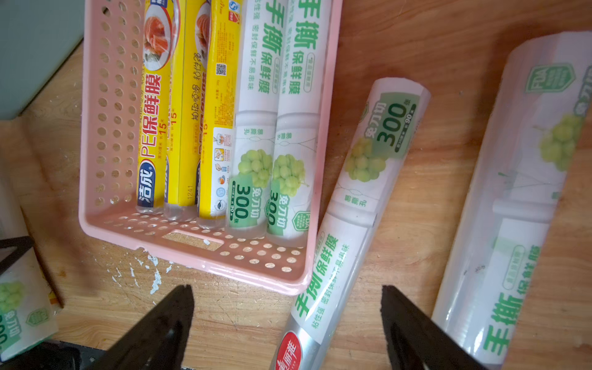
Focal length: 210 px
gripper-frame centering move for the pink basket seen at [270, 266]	Left: 1.9 cm, then down: 5.6 cm
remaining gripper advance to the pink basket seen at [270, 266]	6.9 cm
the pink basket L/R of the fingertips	Left
